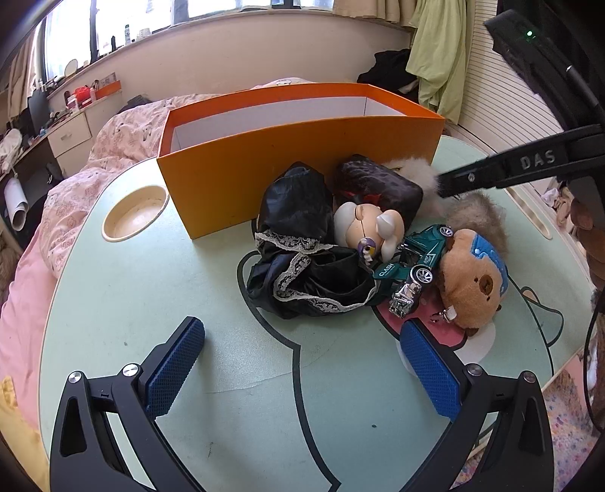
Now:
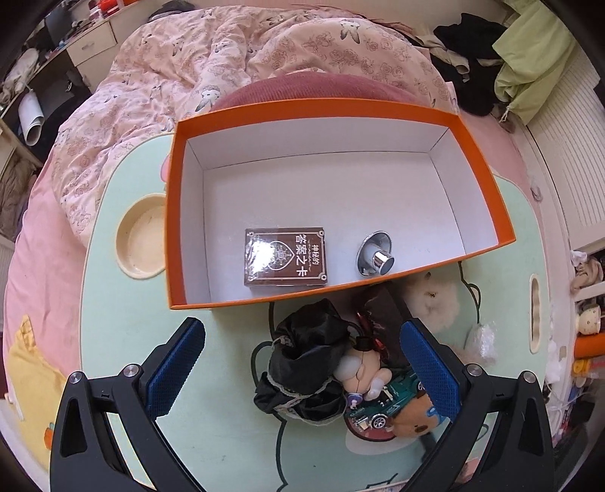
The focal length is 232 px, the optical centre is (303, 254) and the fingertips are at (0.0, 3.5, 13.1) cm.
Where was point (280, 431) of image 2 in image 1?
[294, 366]
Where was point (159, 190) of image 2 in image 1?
[147, 184]
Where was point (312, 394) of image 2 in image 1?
[318, 250]
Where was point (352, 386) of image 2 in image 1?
[357, 232]
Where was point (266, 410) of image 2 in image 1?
[264, 294]
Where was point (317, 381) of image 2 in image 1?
[312, 226]
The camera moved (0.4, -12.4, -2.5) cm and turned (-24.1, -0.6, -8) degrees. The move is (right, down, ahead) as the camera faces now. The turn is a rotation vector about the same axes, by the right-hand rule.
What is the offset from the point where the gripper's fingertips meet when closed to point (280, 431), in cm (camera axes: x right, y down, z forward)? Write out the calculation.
Match in image 1: (294, 366)
Lens distortion: too large to triangulate
Depth by eye ≈ 15.0 cm
Right of the camera ≈ -2.0 cm
Down from the camera ≈ 14.6 cm
Offset = (right, down, depth) - fingertips = (-2.0, 14.6, 15.0) - (0.0, 3.5, 13.1) = (-2.0, 11.1, 1.9) cm
Between the fingers? no
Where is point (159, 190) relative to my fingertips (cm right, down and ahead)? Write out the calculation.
Match in image 1: (147, 184)
Lens distortion: too large to triangulate
Depth by eye ≈ 19.2 cm
Right of the camera ≈ -14.5 cm
Down from the camera ≈ -6.4 cm
Offset = (right, down, depth) - fingertips = (-14.5, -6.4, 19.2) - (0.0, 3.5, 13.1) = (-14.5, -9.9, 6.1) cm
Between the fingers? no
